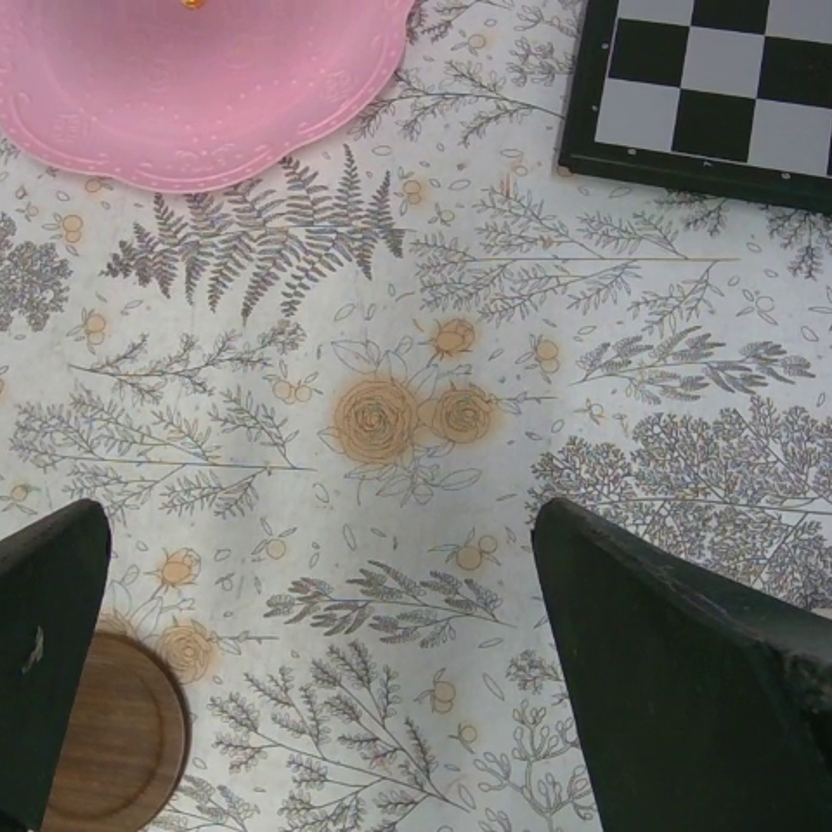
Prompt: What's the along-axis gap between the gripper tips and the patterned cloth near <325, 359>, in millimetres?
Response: 181 mm

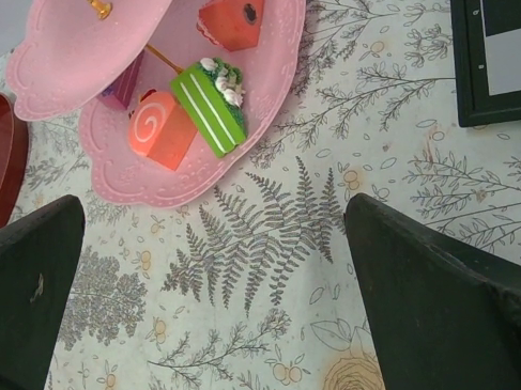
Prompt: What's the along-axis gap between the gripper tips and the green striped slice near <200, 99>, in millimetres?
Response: 171 mm

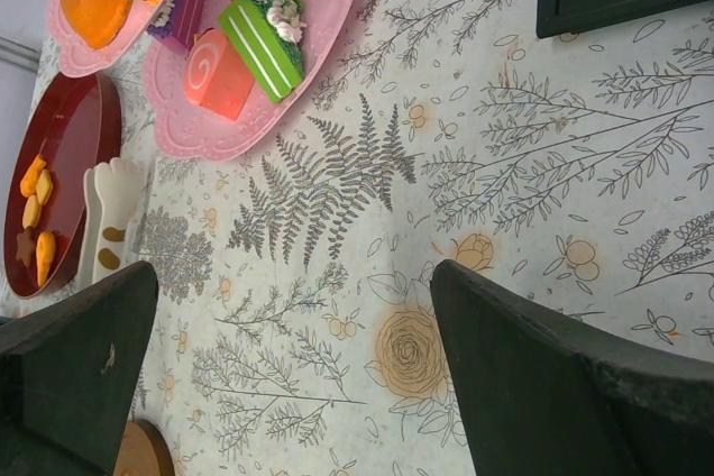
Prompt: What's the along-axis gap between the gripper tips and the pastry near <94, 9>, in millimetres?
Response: 212 mm

